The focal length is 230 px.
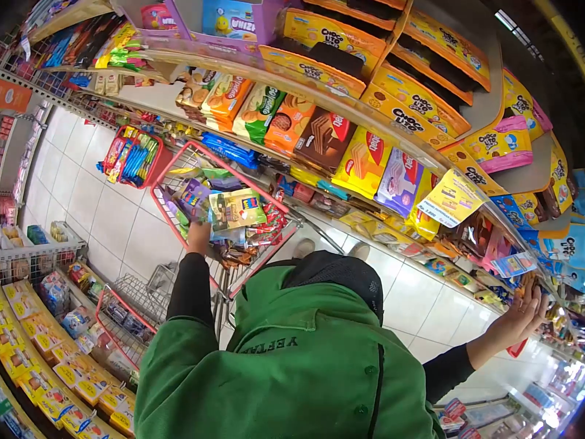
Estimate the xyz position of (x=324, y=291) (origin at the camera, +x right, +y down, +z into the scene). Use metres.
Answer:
(0.051, 0.113, 0.341)

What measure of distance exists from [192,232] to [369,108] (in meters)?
0.445

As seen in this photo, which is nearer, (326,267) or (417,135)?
(417,135)

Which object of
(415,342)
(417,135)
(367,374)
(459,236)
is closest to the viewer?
(367,374)

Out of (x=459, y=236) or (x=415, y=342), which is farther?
(x=415, y=342)

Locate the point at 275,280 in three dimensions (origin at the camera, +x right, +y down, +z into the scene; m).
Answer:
(-0.032, 0.114, 0.407)

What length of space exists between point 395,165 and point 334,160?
0.435 ft

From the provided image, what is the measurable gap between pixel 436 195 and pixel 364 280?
197 millimetres

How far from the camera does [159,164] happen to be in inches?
39.08

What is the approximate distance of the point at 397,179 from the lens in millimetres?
406

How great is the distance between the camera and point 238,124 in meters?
0.394

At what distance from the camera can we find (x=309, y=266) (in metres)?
0.405

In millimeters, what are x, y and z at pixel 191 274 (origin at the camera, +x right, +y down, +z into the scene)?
(-183, 100, 372)

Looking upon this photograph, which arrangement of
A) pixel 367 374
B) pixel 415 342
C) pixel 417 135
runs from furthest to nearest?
pixel 415 342
pixel 417 135
pixel 367 374

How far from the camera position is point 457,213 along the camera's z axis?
246mm

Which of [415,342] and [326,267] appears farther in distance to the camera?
[415,342]

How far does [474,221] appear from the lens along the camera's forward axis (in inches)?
12.61

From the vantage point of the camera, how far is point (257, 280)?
0.433m

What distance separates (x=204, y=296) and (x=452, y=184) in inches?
16.58

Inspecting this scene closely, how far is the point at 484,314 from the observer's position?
117.8 centimetres

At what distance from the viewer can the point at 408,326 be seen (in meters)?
1.144

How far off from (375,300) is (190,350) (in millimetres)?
315

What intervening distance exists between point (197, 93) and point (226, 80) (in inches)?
2.45
